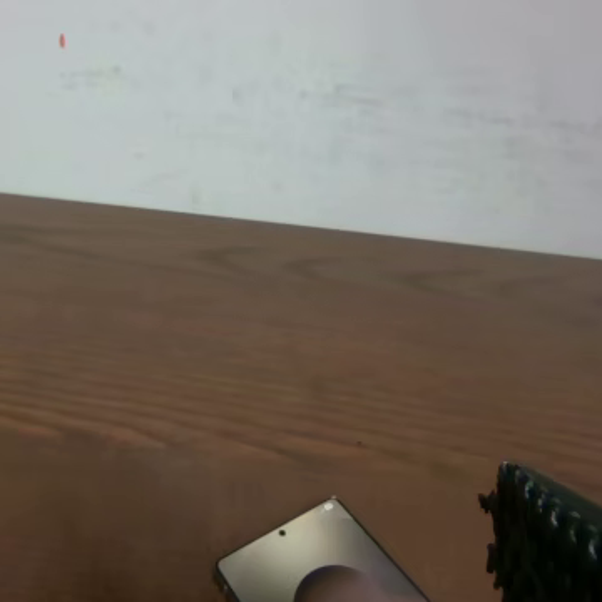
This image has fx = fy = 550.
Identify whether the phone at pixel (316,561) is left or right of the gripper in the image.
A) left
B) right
B
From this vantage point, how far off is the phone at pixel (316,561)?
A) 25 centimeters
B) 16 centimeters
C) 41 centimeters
A
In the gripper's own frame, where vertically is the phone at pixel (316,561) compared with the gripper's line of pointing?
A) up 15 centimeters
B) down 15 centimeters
B
